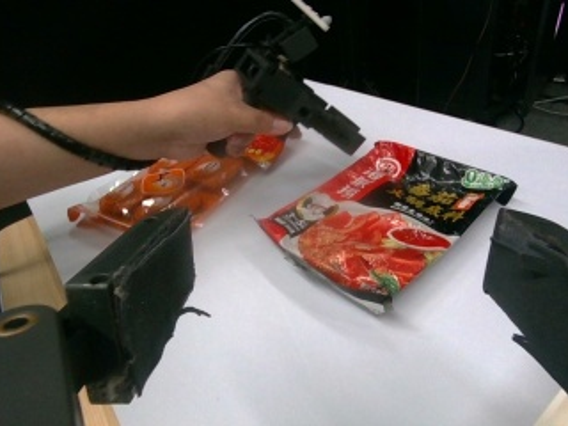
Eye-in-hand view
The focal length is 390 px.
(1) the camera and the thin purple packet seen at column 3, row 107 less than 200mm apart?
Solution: I can't answer that: there isn't a thin purple packet in the photo.
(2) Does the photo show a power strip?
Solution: No
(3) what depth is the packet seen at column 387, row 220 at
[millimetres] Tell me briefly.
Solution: The packet seen at column 387, row 220 sits about 331mm away.
